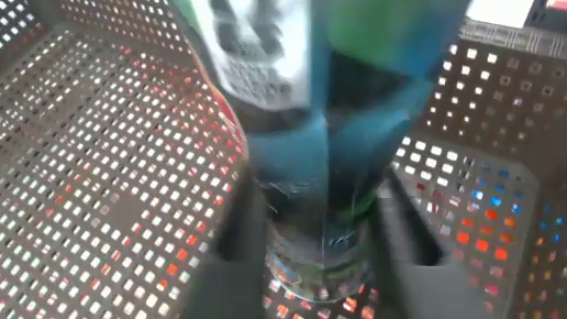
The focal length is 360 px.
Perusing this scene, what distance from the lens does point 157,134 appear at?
11.62 inches

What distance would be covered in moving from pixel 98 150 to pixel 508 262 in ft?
1.00

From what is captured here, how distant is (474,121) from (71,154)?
30.8cm

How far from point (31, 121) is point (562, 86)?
1.312ft

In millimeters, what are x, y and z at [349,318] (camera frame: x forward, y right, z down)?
(187, 35, 85)

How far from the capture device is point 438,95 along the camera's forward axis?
0.23m

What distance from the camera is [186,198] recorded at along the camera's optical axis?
262mm

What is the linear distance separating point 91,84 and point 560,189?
375 millimetres

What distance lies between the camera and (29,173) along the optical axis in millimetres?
294

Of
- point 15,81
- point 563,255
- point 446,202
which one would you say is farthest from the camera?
point 15,81

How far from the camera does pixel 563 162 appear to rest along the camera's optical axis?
0.689 feet

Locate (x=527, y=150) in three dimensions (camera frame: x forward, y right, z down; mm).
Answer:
(223, 154, -6)

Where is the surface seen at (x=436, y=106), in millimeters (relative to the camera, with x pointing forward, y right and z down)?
(239, 102, -35)

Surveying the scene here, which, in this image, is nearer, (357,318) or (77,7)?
(357,318)

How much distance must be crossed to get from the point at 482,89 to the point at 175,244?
0.725 feet

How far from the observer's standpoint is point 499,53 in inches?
7.94

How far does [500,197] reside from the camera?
0.23 meters

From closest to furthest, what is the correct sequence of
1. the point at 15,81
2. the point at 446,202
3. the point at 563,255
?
1. the point at 563,255
2. the point at 446,202
3. the point at 15,81

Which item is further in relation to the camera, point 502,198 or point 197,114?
point 197,114

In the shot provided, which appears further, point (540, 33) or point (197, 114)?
point (197, 114)

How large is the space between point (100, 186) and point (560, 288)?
0.30m

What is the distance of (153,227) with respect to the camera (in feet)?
0.83

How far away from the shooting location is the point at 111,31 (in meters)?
0.36
